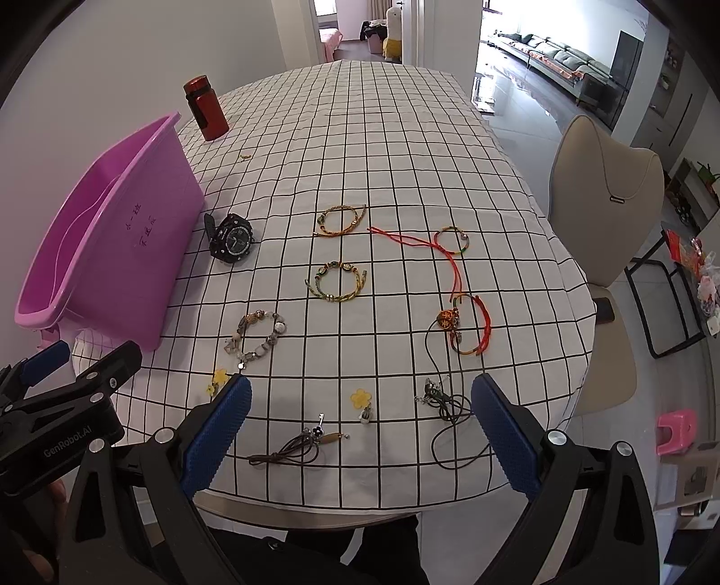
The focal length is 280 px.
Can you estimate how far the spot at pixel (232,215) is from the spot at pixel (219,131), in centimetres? 43.9 cm
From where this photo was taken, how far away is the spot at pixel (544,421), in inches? 9.6 in
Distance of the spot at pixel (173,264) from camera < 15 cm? no
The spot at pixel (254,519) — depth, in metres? 0.222 m
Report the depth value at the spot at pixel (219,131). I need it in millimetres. 541 mm
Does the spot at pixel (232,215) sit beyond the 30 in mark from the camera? no
